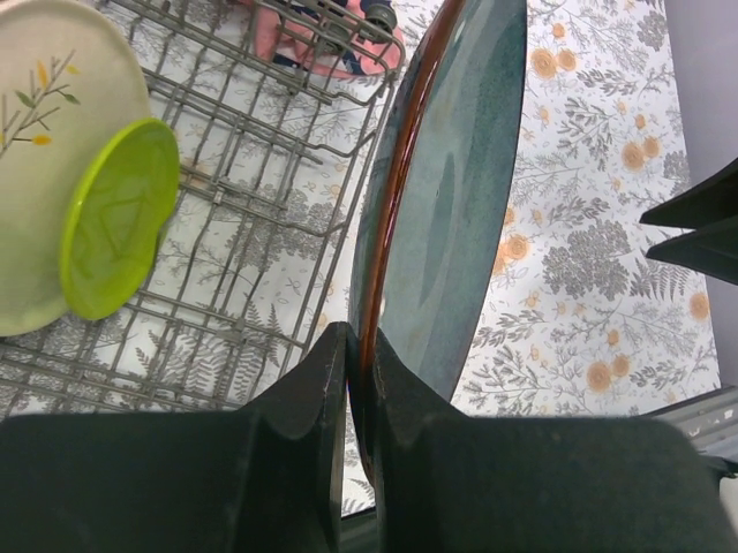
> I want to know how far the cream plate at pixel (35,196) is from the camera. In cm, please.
27.2
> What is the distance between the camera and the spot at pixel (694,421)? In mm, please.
628
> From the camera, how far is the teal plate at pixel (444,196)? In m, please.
0.195
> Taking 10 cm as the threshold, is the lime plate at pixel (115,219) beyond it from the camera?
Yes
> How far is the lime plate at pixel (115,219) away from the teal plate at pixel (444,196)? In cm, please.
26.9
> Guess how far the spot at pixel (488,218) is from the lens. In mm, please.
249
